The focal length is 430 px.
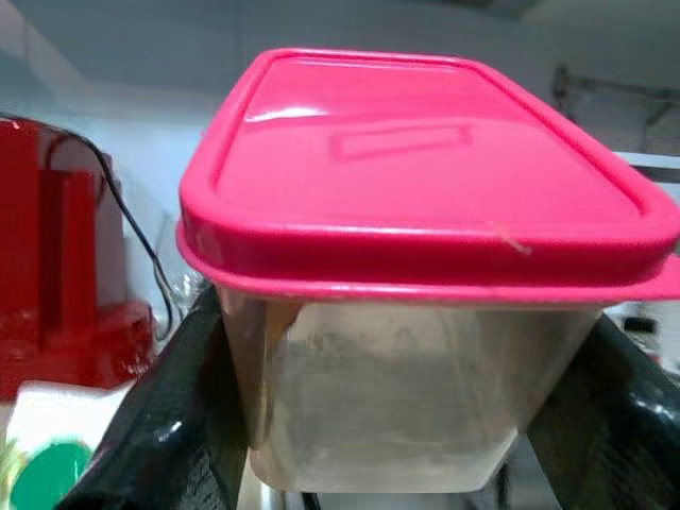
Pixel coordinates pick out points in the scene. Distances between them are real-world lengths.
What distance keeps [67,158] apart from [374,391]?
0.475m

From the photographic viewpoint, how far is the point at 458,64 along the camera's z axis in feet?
0.368

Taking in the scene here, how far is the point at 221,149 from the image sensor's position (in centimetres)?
6.3

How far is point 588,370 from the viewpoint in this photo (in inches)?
2.50

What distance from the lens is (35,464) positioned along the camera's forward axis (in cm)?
17.3

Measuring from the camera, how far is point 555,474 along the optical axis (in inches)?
2.82

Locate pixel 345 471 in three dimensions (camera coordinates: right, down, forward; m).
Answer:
(0.002, 0.044, 0.086)

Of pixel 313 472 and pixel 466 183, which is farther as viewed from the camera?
pixel 313 472

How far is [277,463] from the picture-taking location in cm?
8.3

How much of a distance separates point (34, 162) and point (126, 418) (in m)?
0.434

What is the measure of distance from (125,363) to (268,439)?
0.471 m

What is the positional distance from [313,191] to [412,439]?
0.167ft

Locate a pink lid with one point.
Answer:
[425,276]

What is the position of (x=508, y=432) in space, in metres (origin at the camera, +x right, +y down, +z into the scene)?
(0.031, 0.032, 0.076)

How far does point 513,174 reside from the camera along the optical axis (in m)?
0.062

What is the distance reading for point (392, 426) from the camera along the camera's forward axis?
0.252 feet

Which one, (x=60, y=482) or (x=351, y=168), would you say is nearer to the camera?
(x=351, y=168)

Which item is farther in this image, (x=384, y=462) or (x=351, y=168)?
(x=384, y=462)
